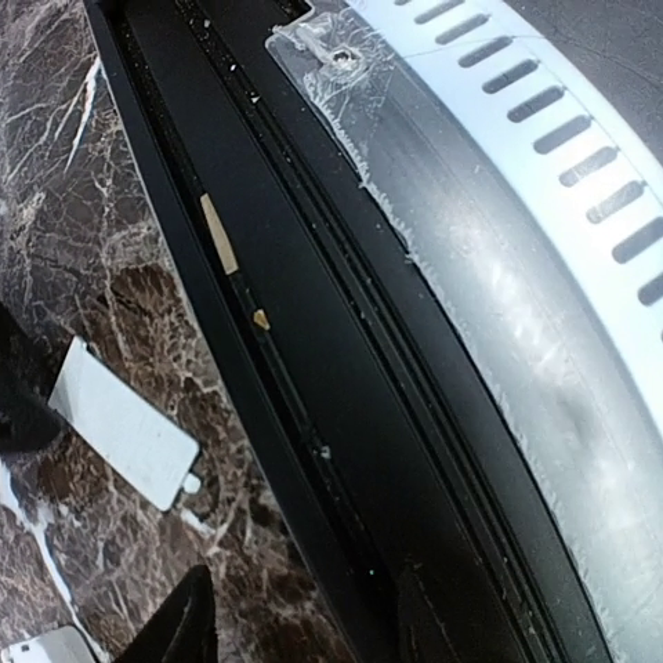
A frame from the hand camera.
[INFO] fingertip-to-white slotted strip near (x=658, y=366) distance: 90 millimetres.
